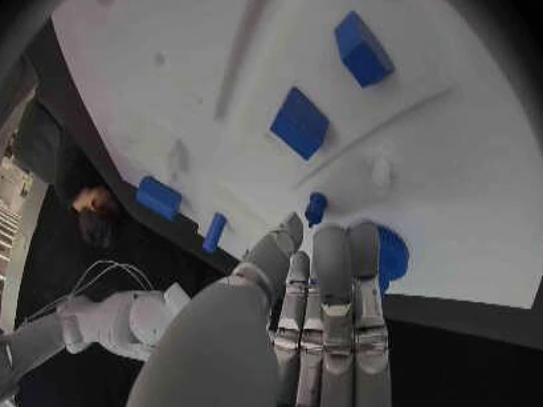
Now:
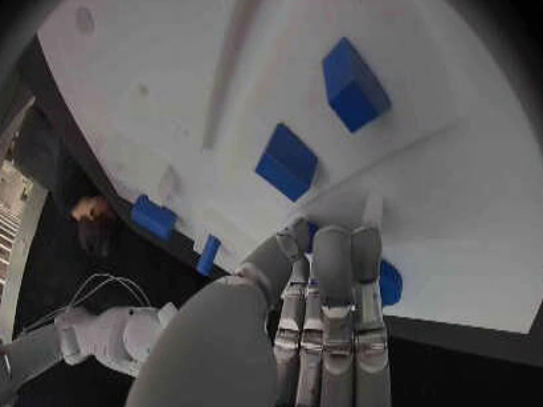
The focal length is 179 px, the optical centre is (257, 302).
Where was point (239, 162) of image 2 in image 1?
[250, 130]
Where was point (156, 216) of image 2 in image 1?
[161, 198]
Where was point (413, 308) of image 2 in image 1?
[418, 283]
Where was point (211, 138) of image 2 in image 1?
[223, 106]
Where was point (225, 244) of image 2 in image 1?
[231, 221]
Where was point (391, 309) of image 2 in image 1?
[397, 285]
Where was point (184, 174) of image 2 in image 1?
[193, 147]
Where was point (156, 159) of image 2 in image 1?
[165, 133]
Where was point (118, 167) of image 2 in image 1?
[125, 145]
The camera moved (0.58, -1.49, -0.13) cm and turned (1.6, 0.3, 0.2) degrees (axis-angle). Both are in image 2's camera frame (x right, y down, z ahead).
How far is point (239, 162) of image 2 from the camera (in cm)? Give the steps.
In image 1: (250, 130)
Lens distortion: too large to triangulate
Depth by eye ≈ 9.5 cm
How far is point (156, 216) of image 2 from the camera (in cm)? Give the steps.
In image 1: (161, 198)
Lens distortion: too large to triangulate
Depth by eye ≈ 20.4 cm
